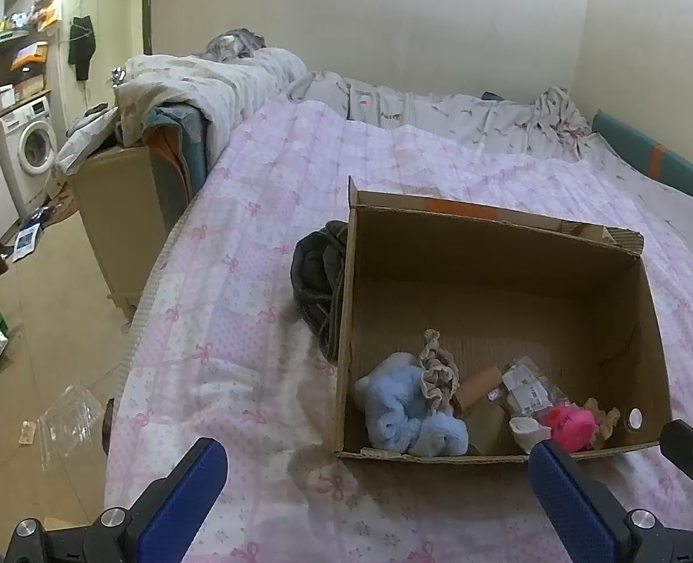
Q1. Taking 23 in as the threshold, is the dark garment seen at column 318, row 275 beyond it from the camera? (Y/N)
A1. N

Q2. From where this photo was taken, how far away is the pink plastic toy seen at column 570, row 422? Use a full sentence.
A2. The camera is separated from the pink plastic toy seen at column 570, row 422 by 24.0 cm.

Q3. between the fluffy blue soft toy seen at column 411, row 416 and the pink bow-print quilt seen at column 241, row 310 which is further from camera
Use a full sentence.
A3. Comparing the pink bow-print quilt seen at column 241, row 310 and the fluffy blue soft toy seen at column 411, row 416, the more distant object is the pink bow-print quilt.

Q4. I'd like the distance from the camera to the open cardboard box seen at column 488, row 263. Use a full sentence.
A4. The open cardboard box seen at column 488, row 263 has a depth from the camera of 31.7 cm.

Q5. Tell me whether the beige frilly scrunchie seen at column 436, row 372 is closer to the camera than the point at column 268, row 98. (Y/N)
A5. Y

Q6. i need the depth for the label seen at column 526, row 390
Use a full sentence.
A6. The label seen at column 526, row 390 is at a depth of 28.2 cm.

